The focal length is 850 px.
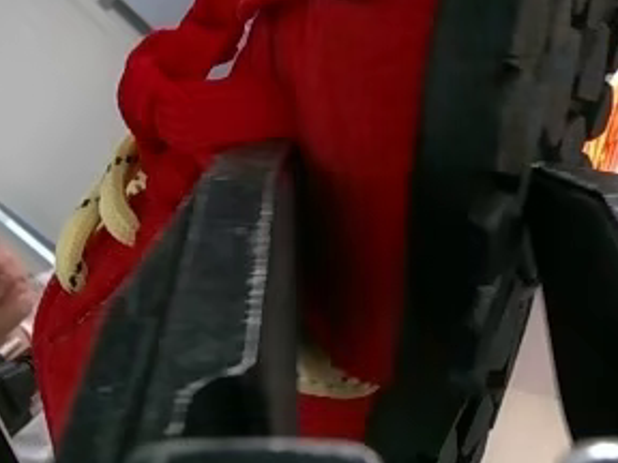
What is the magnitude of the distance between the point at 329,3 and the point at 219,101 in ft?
0.077

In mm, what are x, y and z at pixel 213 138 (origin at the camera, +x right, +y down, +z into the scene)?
(-12, -12, 110)

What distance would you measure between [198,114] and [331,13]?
27 millimetres

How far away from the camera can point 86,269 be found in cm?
14.0

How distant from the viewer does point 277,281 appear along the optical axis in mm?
74

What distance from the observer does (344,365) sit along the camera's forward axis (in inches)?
4.21

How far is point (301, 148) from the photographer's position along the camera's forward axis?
0.101m

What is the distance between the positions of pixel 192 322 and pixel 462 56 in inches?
1.57

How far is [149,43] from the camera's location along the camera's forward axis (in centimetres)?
12.8

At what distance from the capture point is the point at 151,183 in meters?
0.123

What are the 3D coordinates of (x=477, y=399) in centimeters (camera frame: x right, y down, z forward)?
(2.1, 2.1, 10.8)

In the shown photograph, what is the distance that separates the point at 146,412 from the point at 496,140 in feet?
0.147

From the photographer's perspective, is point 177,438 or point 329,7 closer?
point 177,438

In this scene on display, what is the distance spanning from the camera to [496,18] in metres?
0.084

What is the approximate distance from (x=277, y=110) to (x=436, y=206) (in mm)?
25

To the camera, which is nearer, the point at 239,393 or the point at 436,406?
the point at 239,393

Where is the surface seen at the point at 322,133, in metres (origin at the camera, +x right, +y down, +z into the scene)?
(0.002, -0.011, 0.098)

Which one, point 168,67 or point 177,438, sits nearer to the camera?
point 177,438

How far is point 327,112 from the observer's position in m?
0.097

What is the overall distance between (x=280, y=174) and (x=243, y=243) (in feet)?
0.055

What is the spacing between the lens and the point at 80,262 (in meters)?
0.141
